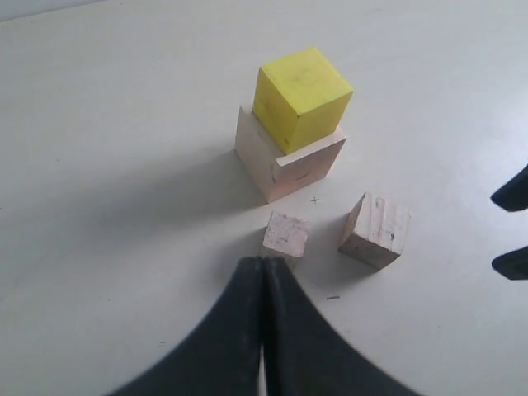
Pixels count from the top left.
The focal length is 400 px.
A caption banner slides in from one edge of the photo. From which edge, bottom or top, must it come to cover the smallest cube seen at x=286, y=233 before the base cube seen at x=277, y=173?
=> bottom
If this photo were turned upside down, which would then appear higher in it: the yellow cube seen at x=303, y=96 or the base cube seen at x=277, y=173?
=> the base cube
